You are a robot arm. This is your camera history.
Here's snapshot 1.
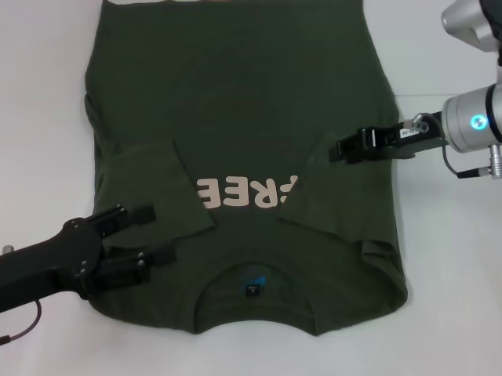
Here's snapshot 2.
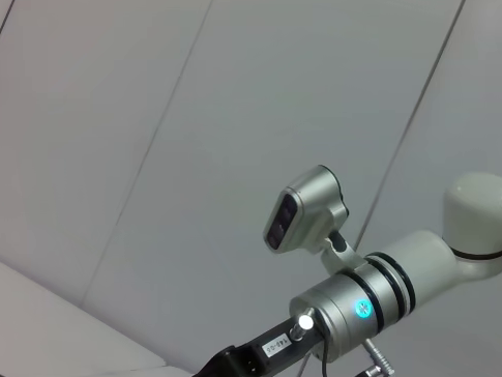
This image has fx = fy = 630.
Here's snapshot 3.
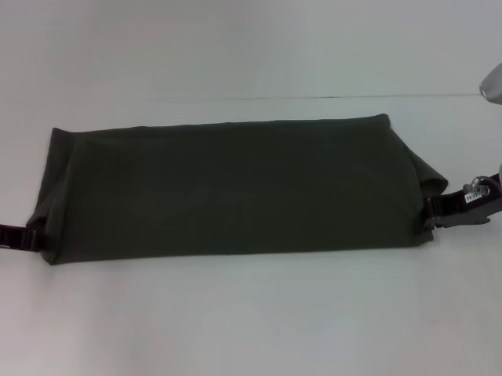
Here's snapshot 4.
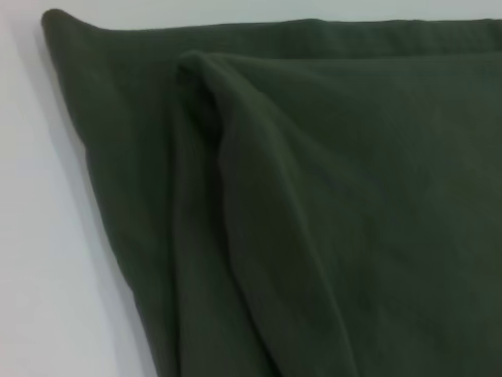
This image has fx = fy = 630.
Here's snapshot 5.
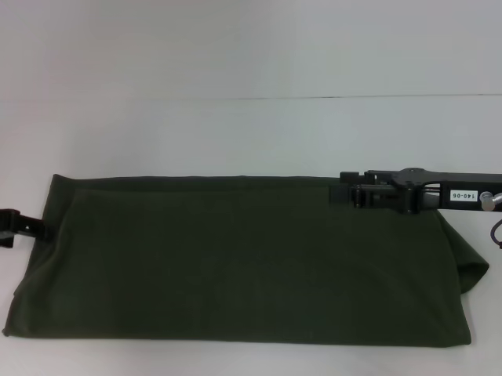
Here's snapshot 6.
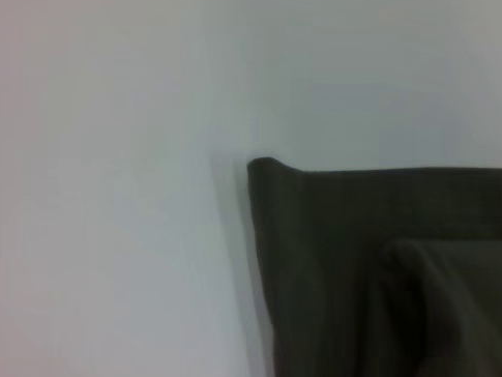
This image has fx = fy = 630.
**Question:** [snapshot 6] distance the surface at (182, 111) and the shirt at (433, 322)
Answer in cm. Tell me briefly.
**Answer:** approx 12.3 centimeters

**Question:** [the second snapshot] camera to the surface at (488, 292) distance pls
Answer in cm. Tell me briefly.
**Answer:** Roughly 78.6 centimeters from the viewpoint.

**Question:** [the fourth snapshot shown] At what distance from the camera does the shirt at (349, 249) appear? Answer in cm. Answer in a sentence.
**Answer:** That's 26.3 centimeters.

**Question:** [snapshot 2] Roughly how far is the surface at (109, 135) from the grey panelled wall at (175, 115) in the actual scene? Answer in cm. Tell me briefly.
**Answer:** Around 12.3 centimeters, point to point.

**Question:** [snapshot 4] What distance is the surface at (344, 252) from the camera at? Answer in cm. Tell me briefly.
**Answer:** Approximately 26.1 centimeters.

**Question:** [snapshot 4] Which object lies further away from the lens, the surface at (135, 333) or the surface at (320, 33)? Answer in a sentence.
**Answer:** The surface at (320, 33) lies farther out.

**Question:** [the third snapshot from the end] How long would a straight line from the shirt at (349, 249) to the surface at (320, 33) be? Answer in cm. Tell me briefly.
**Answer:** Roughly 12.2 centimeters in a straight line.

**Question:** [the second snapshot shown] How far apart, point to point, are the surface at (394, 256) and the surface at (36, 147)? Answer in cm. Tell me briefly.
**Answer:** Roughly 73.3 centimeters in a straight line.

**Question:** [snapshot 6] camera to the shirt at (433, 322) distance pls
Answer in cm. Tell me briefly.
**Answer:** Around 23.3 centimeters.

